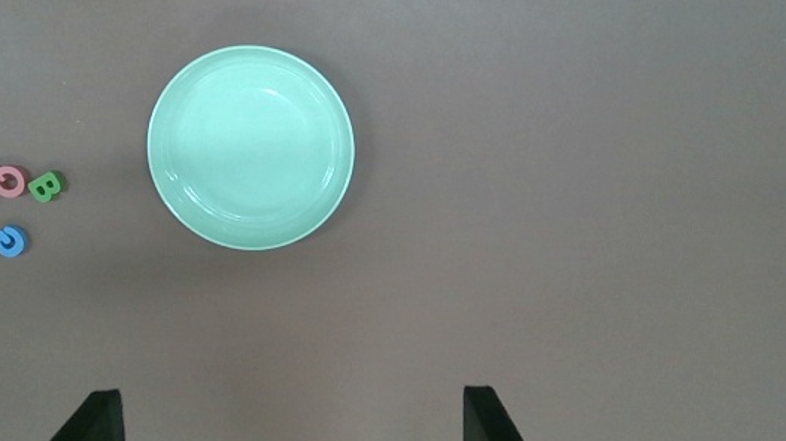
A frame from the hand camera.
Query: What lateral offset do the fingertips have to make up to be aligned with the mint green plate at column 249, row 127? Answer in a sentence.
Result: The left/right displacement of the mint green plate relative to the tool tip is 6.6 centimetres to the left.
Query: How far forward of the tool tip is the mint green plate, along the tool axis? Answer in a sentence.
Result: The axial distance from the jaws to the mint green plate is 41.7 centimetres.
Query: The mint green plate - up or down from the gripper's centerline in the wrist image? Answer in a sentence.
Result: The gripper, to aim squarely at the mint green plate, must move in the image up.
